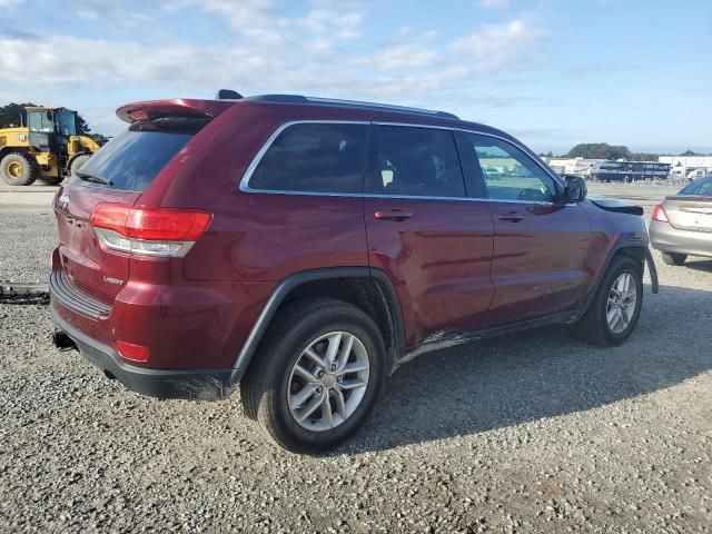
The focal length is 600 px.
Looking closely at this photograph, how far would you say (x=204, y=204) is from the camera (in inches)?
110

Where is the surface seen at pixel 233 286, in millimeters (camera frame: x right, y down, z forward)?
(-582, 92, 2850)

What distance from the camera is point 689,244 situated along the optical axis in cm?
846

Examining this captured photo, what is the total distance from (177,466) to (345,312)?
46.2 inches

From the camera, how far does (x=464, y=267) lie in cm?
386

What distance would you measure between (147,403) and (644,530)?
2847mm

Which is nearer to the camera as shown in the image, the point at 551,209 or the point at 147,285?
the point at 147,285

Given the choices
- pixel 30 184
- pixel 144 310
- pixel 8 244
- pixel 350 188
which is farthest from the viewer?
pixel 30 184

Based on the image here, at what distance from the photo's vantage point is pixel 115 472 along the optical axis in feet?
9.84

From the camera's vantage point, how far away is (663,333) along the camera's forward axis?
18.8ft

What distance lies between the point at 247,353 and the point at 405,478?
102cm

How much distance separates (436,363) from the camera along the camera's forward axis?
4.70m

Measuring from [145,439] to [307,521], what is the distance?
1.17m

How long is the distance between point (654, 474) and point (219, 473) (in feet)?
7.42

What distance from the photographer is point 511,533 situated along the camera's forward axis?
2.63 meters

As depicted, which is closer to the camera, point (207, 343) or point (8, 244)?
point (207, 343)

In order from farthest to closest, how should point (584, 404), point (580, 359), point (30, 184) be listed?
point (30, 184) → point (580, 359) → point (584, 404)

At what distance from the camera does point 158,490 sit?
2.87 m

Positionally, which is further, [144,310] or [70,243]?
[70,243]

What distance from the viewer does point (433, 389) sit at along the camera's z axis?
4168 mm

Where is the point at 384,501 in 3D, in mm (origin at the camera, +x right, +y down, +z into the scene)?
(134, 1107, 2844)

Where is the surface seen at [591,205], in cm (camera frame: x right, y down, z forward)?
(196, -51, 501)

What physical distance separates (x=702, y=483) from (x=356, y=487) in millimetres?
1781
